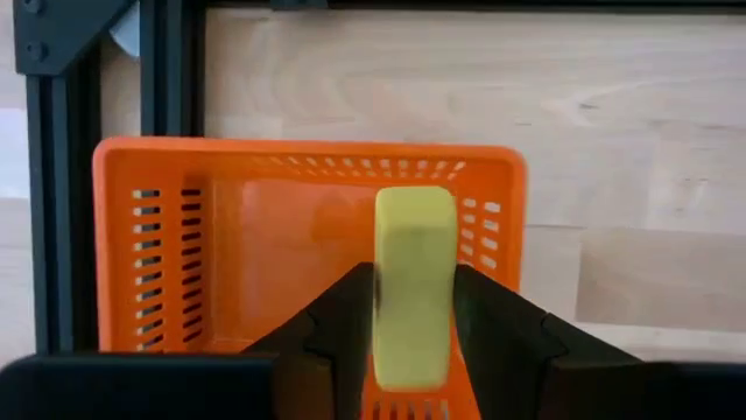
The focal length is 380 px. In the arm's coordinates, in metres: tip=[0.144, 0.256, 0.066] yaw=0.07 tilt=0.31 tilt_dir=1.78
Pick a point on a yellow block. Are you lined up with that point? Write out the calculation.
Yellow block: at (413, 286)
Where the gripper would land: (411, 279)
Error right in the picture ~ 0.000 m
Error up in the picture ~ 0.000 m
Picture right, in the arm's axes = (cos(yaw), sin(yaw)) = (cos(0.07), sin(0.07)) = (0.998, 0.070)
Picture up, in the arm's axes = (-sin(yaw), cos(yaw)) = (-0.070, 0.998)
Move = error right * picture right + error up * picture up = 0.000 * (0.998, 0.070) + 0.000 * (-0.070, 0.998) = (0.000, 0.000) m
Target = tip + move = (0.144, 0.256) + (0.000, 0.000) = (0.144, 0.256) m
Length of the move = sqrt(0.000**2 + 0.000**2) = 0.000 m
Lined up (within 0.02 m)? 0.000 < 0.02, so yes
